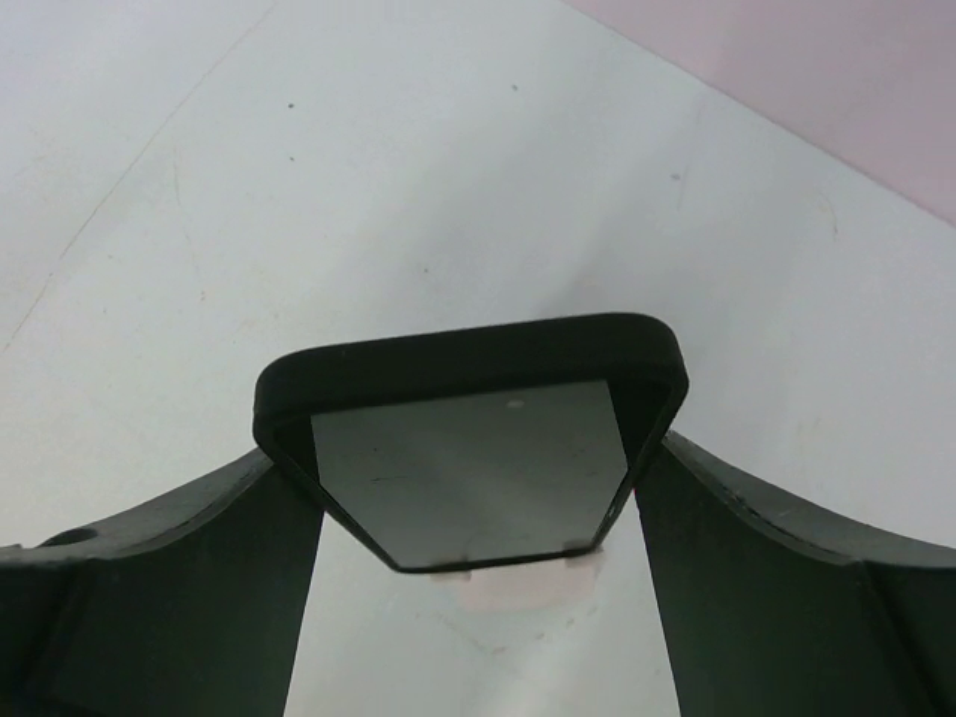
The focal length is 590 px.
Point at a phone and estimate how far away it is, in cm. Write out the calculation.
Location: (469, 448)
Edges: (288, 471), (669, 425)
Span in pixels = √((669 − 288)² + (471 − 425)²) = 384 px
Actual span ≈ 7.2 cm
Distance = focal length × actual span ÷ span in pixels = 590 × 7.2 ÷ 384 = 11.1 cm
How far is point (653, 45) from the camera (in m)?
0.319
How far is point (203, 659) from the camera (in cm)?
8.0
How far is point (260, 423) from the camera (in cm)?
9.3
